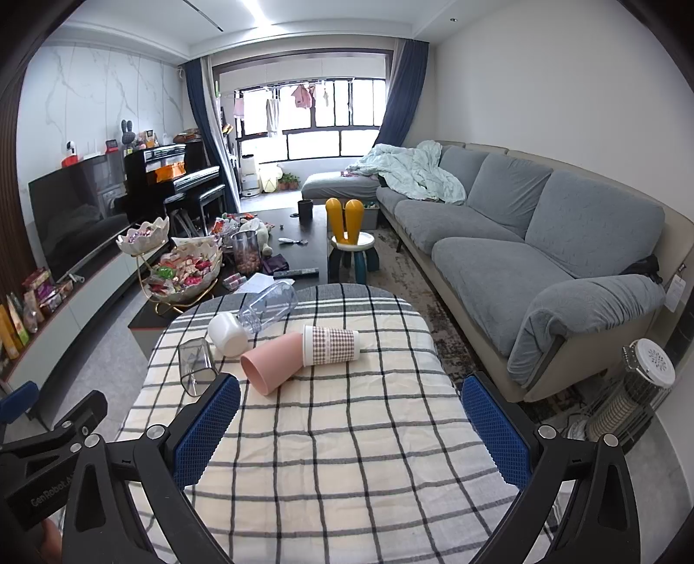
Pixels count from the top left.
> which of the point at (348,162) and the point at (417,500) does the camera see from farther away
Of the point at (348,162) and the point at (417,500), the camera is farther from the point at (348,162).
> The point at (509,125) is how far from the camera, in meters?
The distance from the camera to the point at (509,125) is 1.50 m.
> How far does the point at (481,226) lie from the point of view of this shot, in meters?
The point at (481,226) sits 1.34 m from the camera.
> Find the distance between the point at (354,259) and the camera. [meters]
The picture puts the point at (354,259) at a depth of 1.56 m.
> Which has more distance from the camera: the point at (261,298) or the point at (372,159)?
Between the point at (372,159) and the point at (261,298), the more distant from the lens is the point at (372,159).
